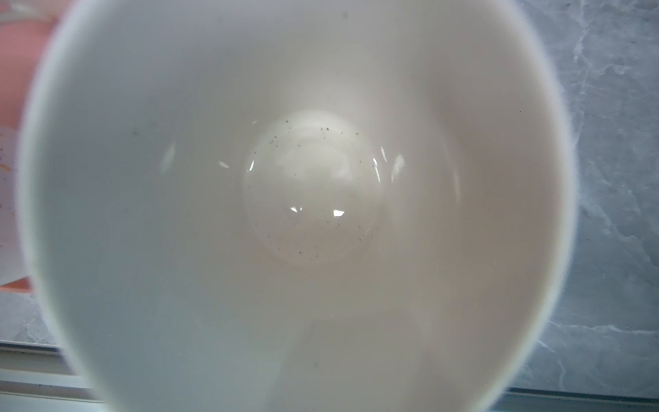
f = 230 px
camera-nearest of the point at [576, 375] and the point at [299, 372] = the point at [299, 372]
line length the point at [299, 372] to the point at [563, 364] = 23 cm
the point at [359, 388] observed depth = 8 cm
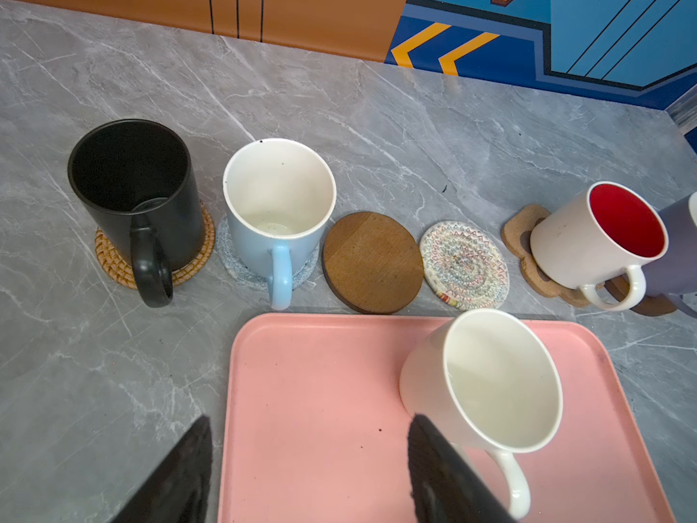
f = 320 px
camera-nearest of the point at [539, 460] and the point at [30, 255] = the point at [30, 255]
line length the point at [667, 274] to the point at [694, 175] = 32 cm
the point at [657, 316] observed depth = 43 cm
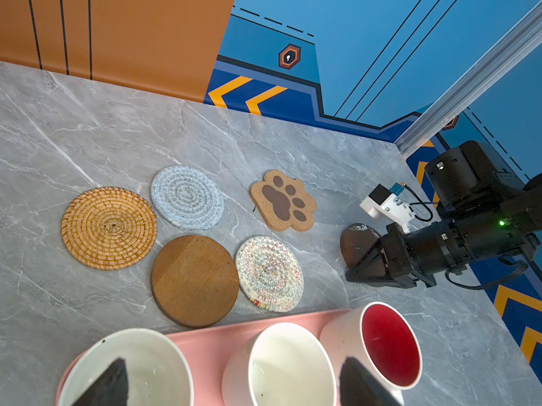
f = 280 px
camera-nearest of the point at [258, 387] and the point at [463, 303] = the point at [258, 387]
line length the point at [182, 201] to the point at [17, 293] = 21 cm
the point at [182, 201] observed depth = 39 cm
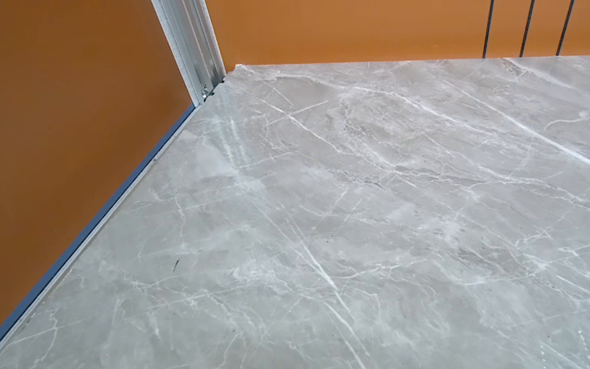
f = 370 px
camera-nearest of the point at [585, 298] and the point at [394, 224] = the point at [585, 298]
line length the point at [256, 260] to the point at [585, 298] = 19 cm
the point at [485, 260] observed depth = 20 cm
